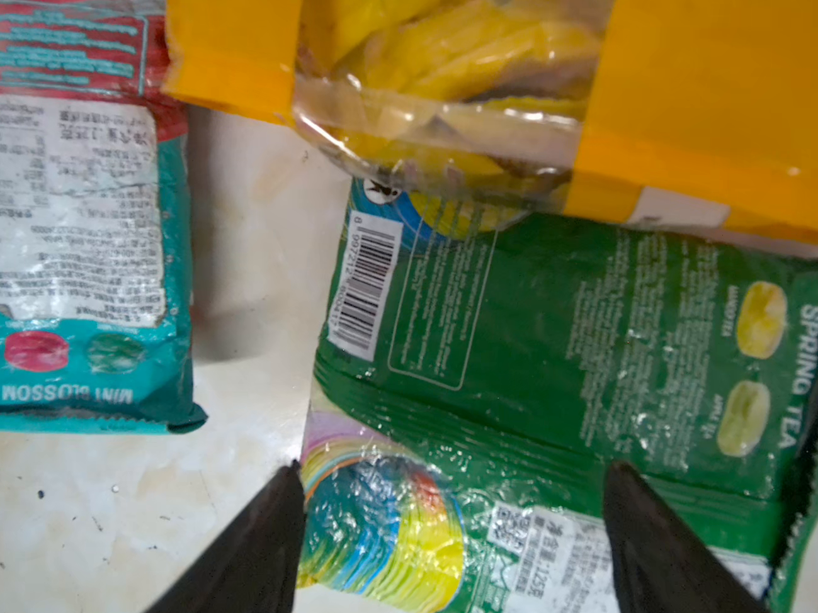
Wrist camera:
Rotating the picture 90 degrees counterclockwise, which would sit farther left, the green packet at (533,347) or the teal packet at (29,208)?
the teal packet
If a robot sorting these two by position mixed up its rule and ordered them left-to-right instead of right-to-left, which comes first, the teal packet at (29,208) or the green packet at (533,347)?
the teal packet
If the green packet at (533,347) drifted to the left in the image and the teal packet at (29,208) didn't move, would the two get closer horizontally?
yes
